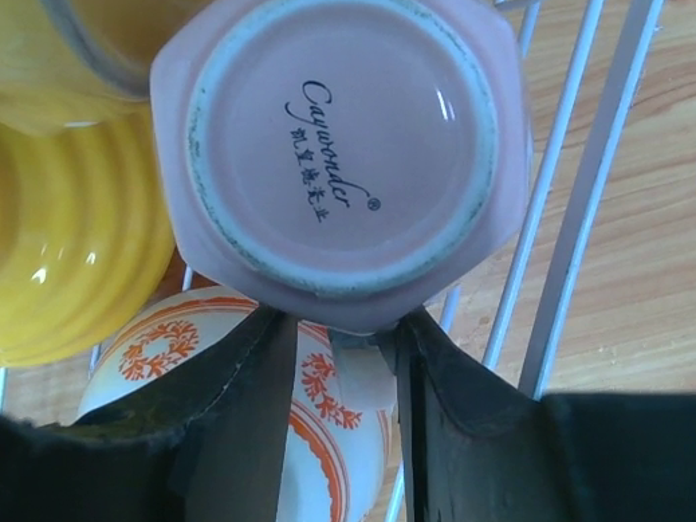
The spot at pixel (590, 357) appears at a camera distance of 0.237 m.
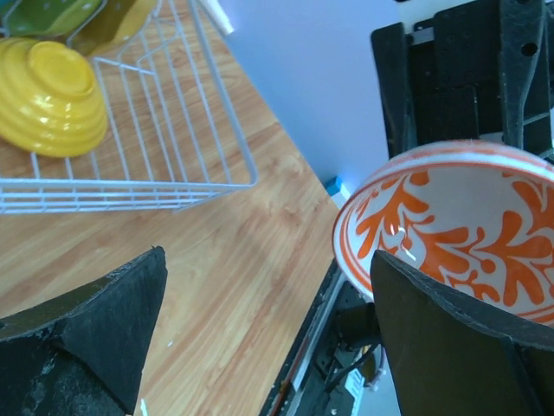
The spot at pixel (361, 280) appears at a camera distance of 0.199 m.
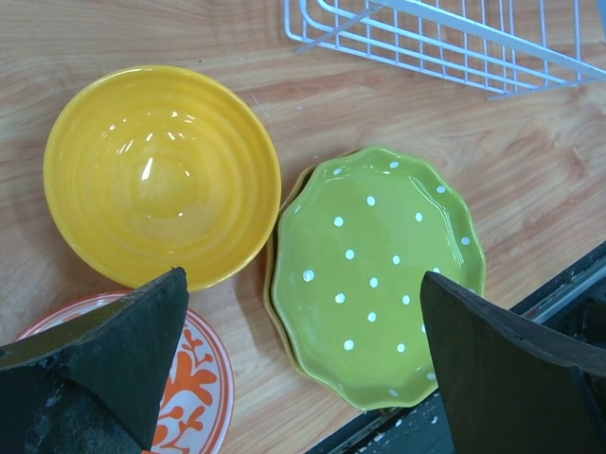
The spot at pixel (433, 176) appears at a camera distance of 0.337 m.
